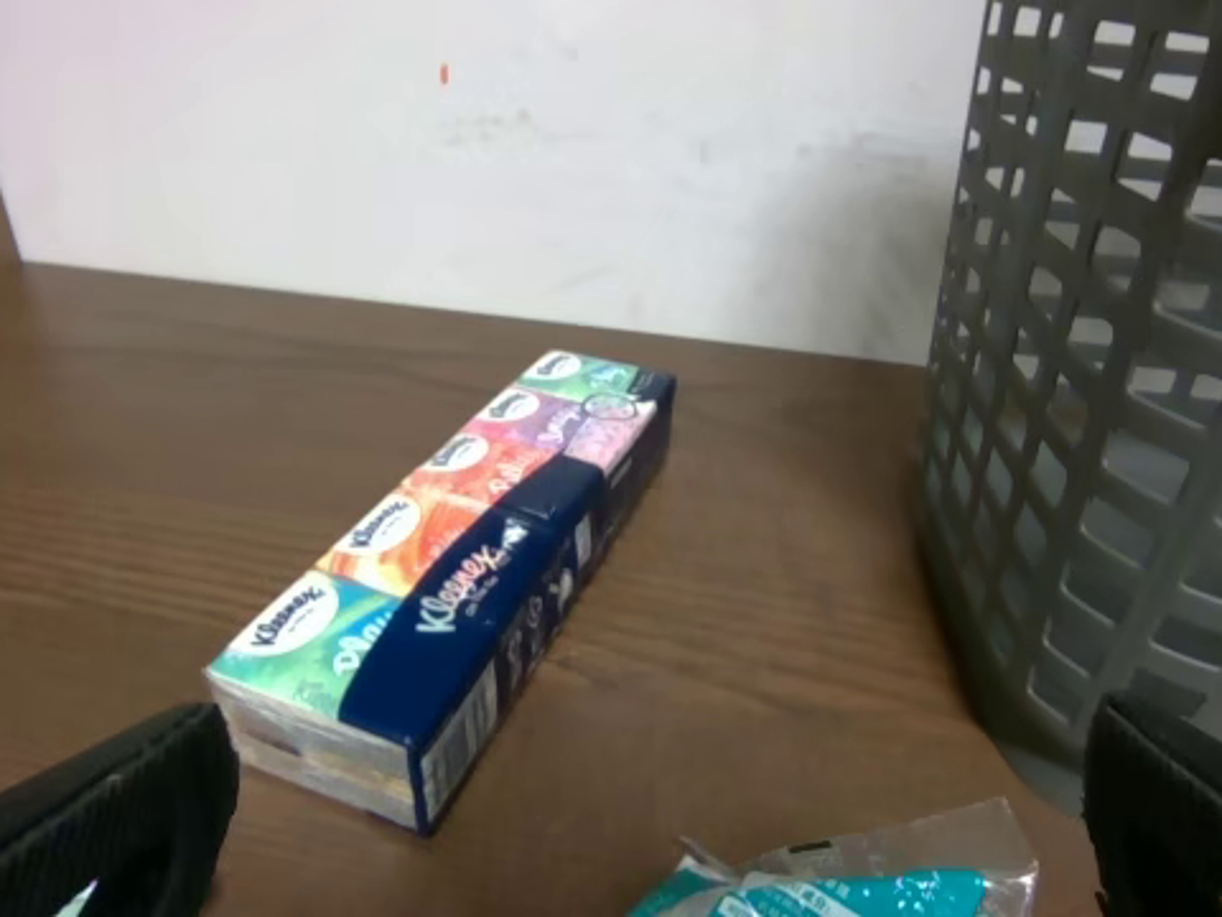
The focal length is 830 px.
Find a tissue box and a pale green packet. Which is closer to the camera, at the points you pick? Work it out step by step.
Tissue box: at (372, 673), depth ≈ 25.2 cm
Pale green packet: at (933, 867), depth ≈ 18.3 cm
Comparison: 18.3 < 25.2
Closer: pale green packet
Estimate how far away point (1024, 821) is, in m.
0.280
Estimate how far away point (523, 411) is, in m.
0.393
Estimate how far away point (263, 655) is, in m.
0.255
